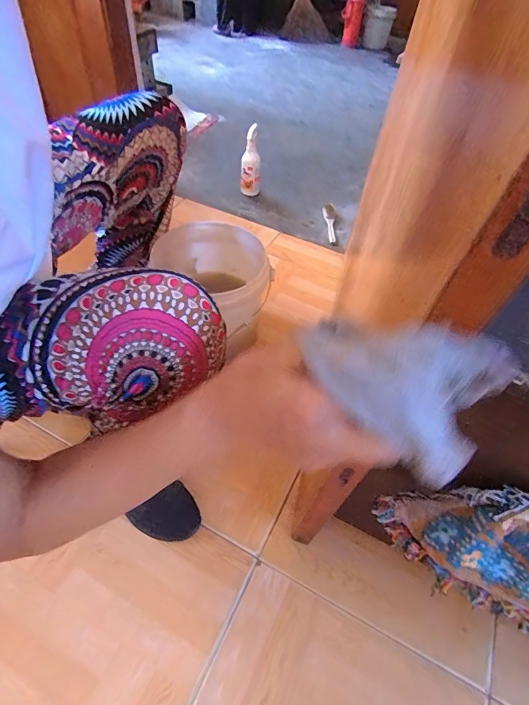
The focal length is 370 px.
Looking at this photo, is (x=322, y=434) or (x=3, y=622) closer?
(x=322, y=434)

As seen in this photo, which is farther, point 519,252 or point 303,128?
point 303,128

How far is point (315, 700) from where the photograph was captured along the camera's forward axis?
54.0 centimetres

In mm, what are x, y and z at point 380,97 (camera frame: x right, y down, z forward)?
(646, -1419, 2041)

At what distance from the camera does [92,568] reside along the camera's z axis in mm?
629

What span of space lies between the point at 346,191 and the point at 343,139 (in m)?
0.575

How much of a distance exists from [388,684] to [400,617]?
9.2 centimetres

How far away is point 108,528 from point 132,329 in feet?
1.729

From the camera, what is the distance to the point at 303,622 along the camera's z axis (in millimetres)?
598

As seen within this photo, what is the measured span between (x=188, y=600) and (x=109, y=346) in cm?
51.2

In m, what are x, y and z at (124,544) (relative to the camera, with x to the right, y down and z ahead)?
(-0.250, 0.343, 0.655)

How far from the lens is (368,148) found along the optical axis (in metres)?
1.769

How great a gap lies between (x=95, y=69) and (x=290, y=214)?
0.715 meters

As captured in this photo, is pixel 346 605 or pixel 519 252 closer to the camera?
pixel 519 252

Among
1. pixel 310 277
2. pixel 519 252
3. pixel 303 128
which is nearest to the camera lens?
pixel 519 252

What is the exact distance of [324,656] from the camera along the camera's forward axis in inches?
22.42

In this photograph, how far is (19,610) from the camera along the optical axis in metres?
0.579

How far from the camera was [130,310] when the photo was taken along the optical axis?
0.302 metres

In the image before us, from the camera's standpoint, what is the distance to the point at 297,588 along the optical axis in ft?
2.063

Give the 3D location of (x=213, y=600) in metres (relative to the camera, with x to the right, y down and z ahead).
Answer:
(-0.084, 0.410, 0.608)

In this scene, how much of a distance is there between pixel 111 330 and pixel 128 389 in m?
0.056

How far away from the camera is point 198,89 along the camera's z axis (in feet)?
6.848

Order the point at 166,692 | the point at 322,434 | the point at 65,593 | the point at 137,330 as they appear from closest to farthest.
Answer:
1. the point at 322,434
2. the point at 137,330
3. the point at 166,692
4. the point at 65,593
